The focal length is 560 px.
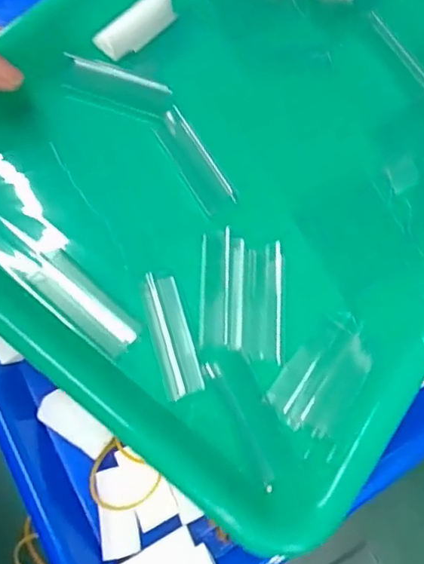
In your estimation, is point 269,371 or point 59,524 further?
point 59,524

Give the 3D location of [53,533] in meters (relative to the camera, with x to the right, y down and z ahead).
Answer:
(-0.086, 0.138, 0.335)

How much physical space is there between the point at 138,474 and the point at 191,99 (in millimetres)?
211

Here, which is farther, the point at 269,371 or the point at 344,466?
the point at 269,371

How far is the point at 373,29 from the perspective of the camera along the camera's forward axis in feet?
0.99

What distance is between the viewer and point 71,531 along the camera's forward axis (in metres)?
0.34

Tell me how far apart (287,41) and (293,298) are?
0.480ft

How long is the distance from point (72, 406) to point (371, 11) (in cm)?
29.4

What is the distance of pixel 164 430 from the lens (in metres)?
0.24

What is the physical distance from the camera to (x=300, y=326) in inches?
10.49

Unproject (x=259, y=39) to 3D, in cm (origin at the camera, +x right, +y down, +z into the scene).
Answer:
(2.7, -13.7, 29.9)

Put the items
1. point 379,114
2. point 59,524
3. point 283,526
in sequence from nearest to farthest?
point 283,526 < point 379,114 < point 59,524

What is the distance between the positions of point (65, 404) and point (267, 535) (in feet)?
0.57

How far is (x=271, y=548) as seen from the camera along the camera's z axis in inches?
8.51

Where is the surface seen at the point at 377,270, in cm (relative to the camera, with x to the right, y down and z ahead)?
(8.3, -0.6, 27.0)

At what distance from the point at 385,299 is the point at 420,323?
2.0 cm

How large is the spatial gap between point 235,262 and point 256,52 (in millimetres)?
127

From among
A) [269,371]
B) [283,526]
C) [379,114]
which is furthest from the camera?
[379,114]

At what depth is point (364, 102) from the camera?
11.70 inches

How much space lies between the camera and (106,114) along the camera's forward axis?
0.29 m

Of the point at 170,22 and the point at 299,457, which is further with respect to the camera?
the point at 170,22

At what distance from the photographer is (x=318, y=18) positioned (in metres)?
0.30

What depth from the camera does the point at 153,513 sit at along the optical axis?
0.33 m
